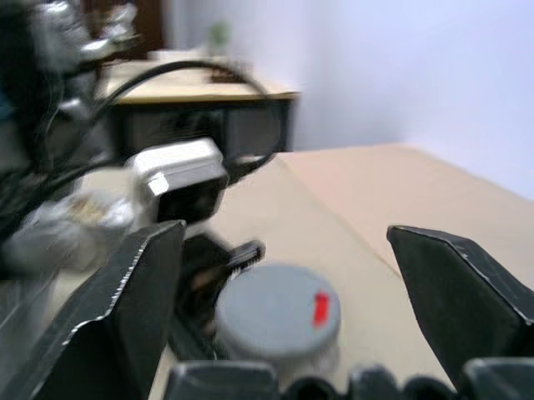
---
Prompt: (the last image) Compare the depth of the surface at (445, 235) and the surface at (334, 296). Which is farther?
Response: Probably the surface at (334, 296).

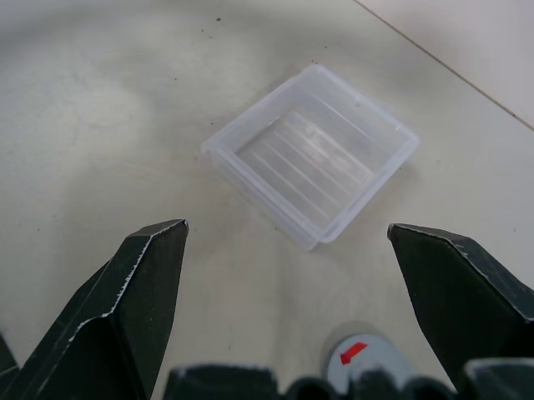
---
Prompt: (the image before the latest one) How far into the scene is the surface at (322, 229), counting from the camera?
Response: Maybe 467 mm.

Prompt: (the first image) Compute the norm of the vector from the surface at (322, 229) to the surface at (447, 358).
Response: It comes to 393 mm.

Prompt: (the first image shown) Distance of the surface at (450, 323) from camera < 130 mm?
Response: Yes

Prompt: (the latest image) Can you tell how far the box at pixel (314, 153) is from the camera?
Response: 247 mm or so.

